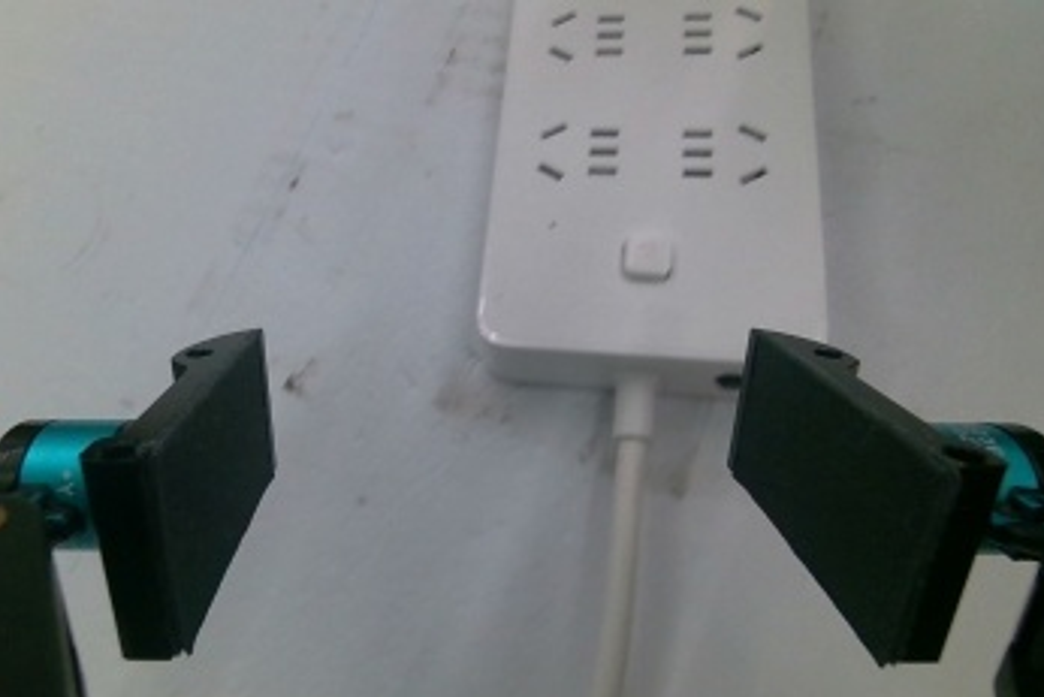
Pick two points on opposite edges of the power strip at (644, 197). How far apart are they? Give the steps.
True size ≈ 8.5 cm
Edges: (493, 197), (819, 197)
Apparent size = 819 - 493 = 326 px
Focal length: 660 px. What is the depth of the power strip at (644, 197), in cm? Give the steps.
Depth = focal length × true size / apparent size = 660 × 8.5 / 326 = 17.2 cm
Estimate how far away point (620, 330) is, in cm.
16.6
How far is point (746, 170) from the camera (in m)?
0.176
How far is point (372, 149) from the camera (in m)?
0.234
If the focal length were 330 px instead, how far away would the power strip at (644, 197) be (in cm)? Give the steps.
Depth = focal length × true size / apparent size = 330 × 8.5 / 326 = 8.6 cm
